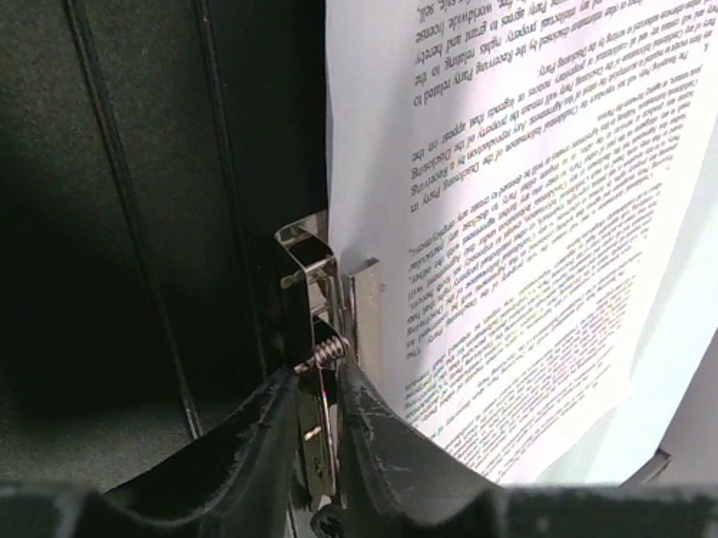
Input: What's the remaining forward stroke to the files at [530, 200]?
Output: 60 mm
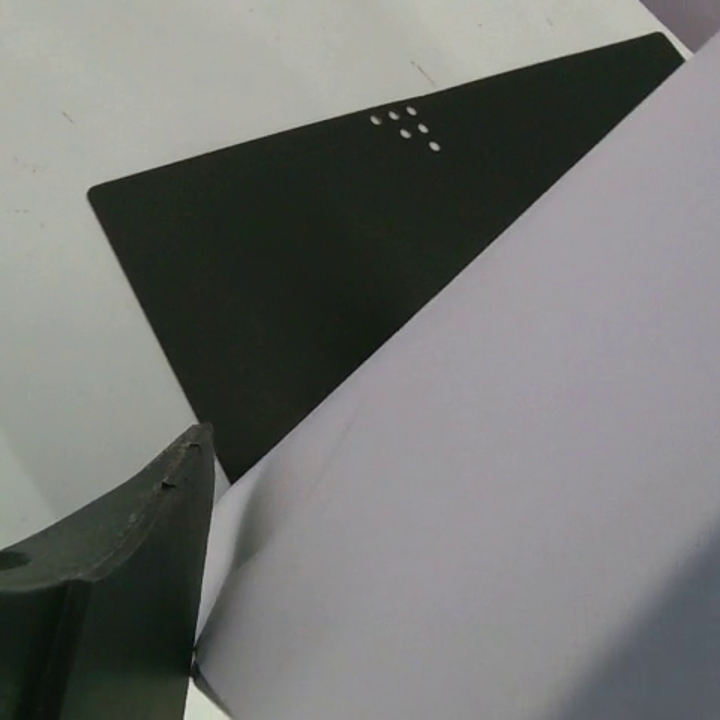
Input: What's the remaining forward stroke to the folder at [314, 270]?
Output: 190 mm
